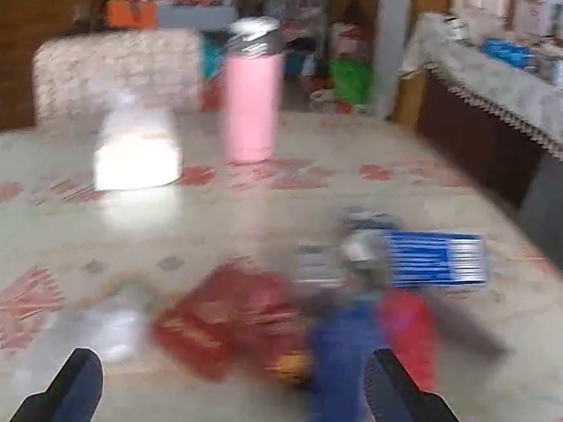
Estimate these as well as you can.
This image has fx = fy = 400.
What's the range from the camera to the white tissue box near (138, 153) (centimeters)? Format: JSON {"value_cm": 44}
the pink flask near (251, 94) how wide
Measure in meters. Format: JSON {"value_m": 0.07}
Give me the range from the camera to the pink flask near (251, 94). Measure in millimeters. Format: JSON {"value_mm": 464}
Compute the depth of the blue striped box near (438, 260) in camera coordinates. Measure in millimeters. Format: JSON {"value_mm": 309}
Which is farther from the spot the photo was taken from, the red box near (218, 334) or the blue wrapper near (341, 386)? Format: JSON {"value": "red box"}
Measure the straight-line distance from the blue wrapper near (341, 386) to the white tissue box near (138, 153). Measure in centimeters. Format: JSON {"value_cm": 34}
